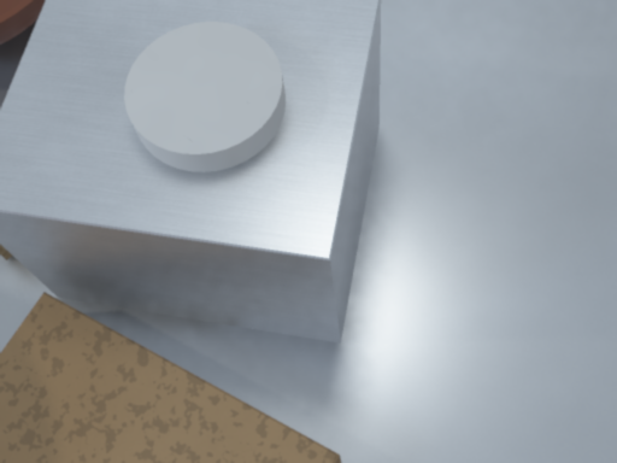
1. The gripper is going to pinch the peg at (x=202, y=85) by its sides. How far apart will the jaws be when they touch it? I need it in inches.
1.7in
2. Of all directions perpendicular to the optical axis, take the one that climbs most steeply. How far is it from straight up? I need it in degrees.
65°
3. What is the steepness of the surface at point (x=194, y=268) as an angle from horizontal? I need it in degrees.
90°
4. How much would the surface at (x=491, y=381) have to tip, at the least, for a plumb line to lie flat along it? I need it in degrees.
90°
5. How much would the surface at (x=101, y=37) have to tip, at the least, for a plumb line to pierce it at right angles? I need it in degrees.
0°
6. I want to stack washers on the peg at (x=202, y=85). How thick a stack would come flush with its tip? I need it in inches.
0.4in
